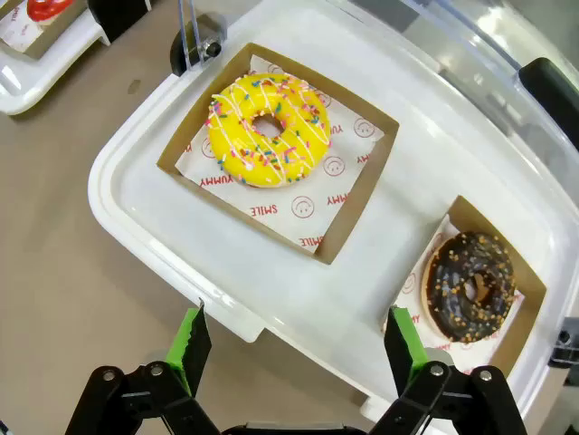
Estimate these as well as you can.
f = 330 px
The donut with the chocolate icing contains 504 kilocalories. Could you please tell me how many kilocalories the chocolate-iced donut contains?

504 kilocalories

Calculate the distance from the surface at 444,43 to the surface at 23,164.

Roughly 43.3 centimetres.

Can you measure the dark chocolate donut at 469,286 to the surface at 435,275?

Roughly 4.3 centimetres.

If I'm looking through this camera, how far away is the surface at 435,275?

Roughly 23.3 centimetres.

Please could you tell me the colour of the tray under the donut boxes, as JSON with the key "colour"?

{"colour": "white"}

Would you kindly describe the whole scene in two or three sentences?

A white tray with a raised clear cover holds two open cardboard boxes, one with a yellow-iced donut and the other with a chocolate-iced one, both topped with sprinkles. The boxes are lined with white paper printed in red with smiley faces and words. Two gripper fingers reach in from the bottom of the view, and part of another white tray is visible at the top left.

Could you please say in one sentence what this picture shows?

A black gripper with green-lined fingers is positioned in front of a white tray holding two decorated donuts in cardboard boxes.

